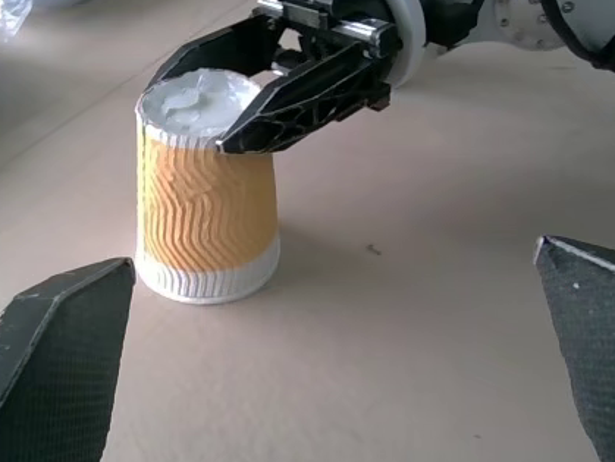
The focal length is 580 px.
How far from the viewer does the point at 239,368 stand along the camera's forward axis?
24.0 centimetres

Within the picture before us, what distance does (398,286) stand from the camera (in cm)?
28.4

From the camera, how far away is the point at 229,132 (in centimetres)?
22.1

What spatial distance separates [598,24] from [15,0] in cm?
40.9

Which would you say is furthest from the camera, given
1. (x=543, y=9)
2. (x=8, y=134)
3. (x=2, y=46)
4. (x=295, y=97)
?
(x=2, y=46)

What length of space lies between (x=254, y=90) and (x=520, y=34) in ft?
0.52

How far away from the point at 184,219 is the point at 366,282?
96mm

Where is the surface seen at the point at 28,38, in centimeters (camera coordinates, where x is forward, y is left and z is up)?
(45.4, 22.2, 15.4)

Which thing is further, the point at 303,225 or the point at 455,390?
the point at 303,225

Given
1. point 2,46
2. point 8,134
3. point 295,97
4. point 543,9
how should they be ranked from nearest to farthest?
point 295,97
point 543,9
point 8,134
point 2,46

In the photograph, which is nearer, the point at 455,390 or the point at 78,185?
the point at 455,390

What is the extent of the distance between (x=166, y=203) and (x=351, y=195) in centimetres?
12.7

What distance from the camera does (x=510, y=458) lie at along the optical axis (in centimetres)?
22.0

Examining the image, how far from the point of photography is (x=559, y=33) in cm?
29.3

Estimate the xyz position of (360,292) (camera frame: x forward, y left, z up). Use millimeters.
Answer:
(279, -25, -29)

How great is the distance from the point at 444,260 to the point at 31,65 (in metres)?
0.33

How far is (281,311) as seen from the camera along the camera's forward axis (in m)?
0.27

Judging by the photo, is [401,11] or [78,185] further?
[78,185]

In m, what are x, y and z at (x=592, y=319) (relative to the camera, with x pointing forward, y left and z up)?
(0.084, -0.041, -0.013)

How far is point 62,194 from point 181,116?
125mm

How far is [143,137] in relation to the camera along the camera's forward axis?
23.3cm

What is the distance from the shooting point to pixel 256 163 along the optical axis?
23.9cm

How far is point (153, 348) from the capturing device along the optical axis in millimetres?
244
